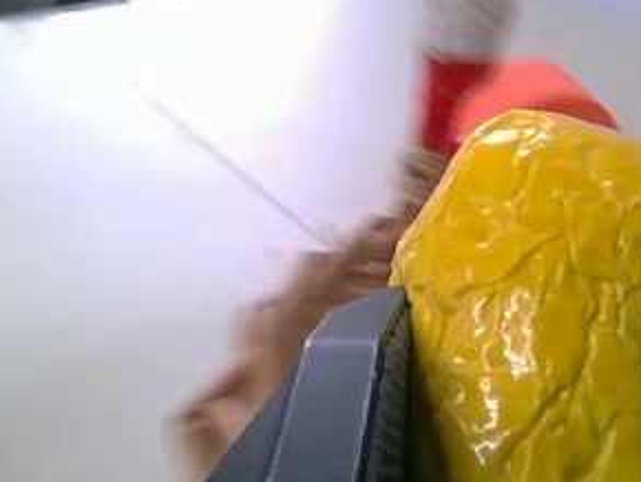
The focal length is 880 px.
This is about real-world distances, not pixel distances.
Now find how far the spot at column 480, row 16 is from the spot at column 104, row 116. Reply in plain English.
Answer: Around 15.2 inches.
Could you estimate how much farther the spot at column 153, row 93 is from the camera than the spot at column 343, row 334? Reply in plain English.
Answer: Around 20.0 inches, I think.
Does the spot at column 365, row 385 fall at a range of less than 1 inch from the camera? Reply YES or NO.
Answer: NO.
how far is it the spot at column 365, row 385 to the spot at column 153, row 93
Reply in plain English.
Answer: Close to 21.3 inches.
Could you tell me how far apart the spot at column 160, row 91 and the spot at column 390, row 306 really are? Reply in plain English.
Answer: Approximately 20.6 inches.
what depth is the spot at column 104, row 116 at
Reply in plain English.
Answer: 22.0 inches, roughly.
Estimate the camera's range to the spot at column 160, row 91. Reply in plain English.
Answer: Depth: 23.3 inches.
